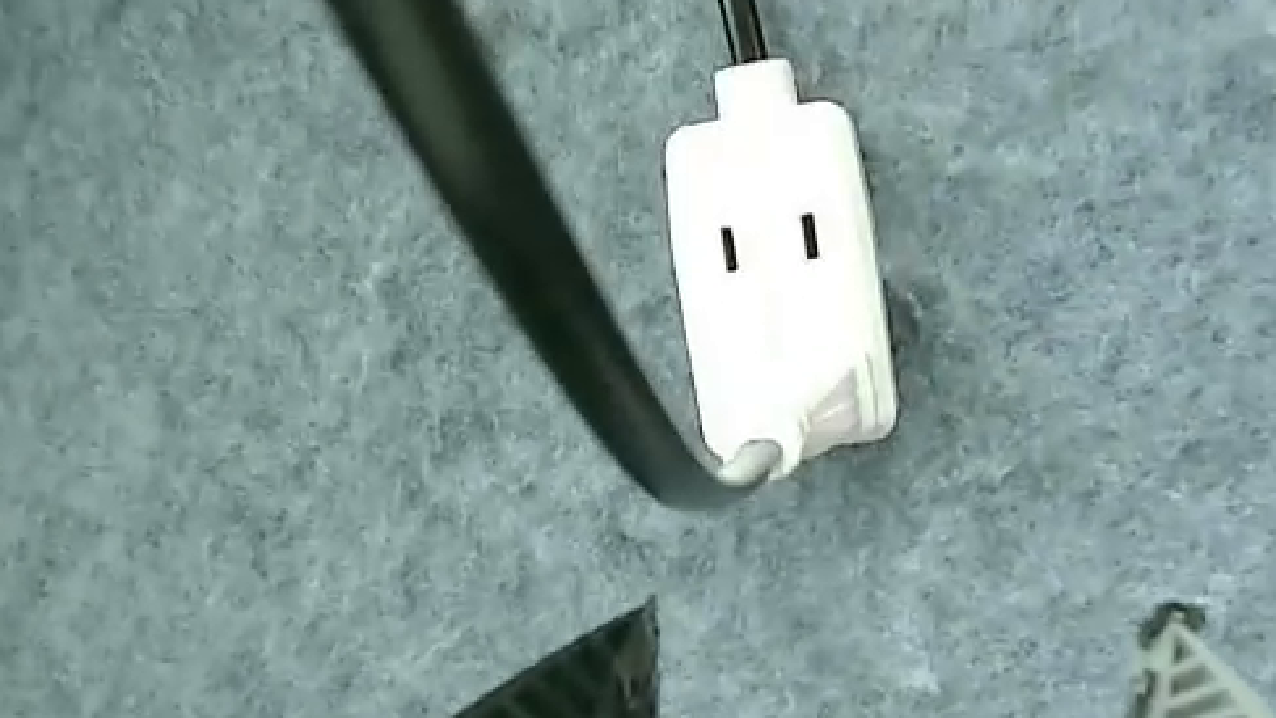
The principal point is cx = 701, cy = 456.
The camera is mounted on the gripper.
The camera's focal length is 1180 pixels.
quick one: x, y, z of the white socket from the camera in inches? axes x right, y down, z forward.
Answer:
(0.4, -1.0, 6.8)
